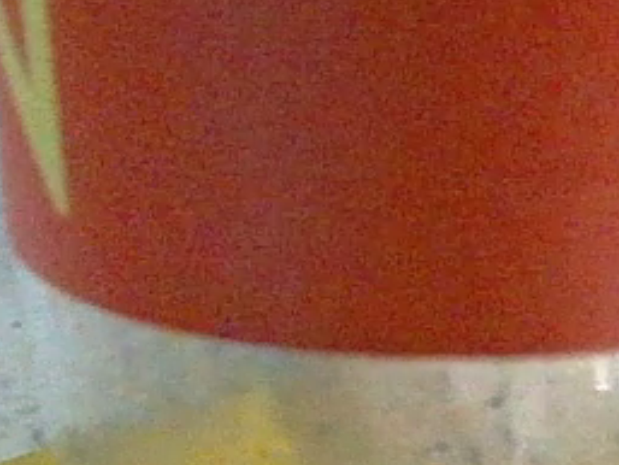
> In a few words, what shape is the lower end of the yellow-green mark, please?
A narrow, downward point
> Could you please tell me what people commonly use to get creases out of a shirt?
A clothes iron
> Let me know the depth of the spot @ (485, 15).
1.8 inches
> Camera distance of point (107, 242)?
2.3 inches
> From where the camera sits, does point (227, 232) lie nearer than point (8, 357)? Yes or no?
yes
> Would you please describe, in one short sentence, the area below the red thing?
It is a pale, greyish, mottled area with a yellow patch near the bottom.
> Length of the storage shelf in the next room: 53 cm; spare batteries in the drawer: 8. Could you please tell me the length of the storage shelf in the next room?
53 cm
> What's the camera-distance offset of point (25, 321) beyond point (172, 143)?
1.8 inches
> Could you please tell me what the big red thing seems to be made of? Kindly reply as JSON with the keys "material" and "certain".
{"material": "plastic or coated paper", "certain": false}
